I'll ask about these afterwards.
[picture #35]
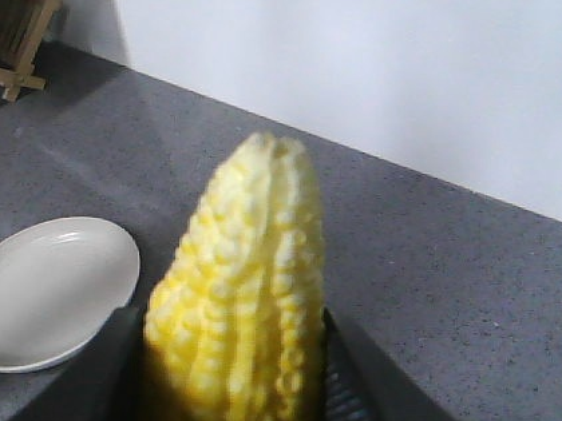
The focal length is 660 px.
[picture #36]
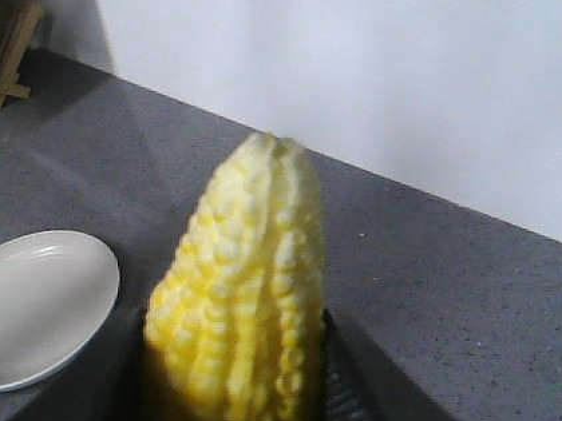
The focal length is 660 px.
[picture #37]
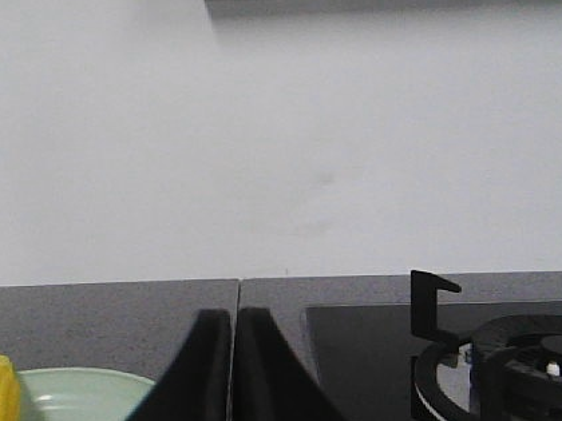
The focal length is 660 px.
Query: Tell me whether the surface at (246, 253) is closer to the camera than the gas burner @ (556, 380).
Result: No.
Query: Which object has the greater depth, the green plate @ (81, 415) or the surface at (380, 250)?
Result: The surface at (380, 250) sits farther back.
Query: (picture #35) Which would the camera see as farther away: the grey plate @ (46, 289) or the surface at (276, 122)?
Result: The surface at (276, 122) is more distant.
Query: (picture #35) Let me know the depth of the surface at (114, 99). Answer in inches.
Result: About 37.7 in from the camera.
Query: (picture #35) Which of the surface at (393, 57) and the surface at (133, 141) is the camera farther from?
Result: The surface at (133, 141) is the more distant one.
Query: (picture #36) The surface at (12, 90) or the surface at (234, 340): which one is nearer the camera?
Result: The surface at (234, 340) is nearer.
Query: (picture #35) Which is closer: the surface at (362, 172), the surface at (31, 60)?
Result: Going with the surface at (362, 172).
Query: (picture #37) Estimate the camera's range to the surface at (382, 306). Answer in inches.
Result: 22.9 in.
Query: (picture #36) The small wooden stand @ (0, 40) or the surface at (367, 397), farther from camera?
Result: It's the small wooden stand @ (0, 40).
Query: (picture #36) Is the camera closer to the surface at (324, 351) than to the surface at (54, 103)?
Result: Yes.
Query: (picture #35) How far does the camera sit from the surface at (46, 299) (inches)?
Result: About 26.4 in.
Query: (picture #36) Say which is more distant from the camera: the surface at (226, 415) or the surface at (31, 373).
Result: Looks like the surface at (31, 373).
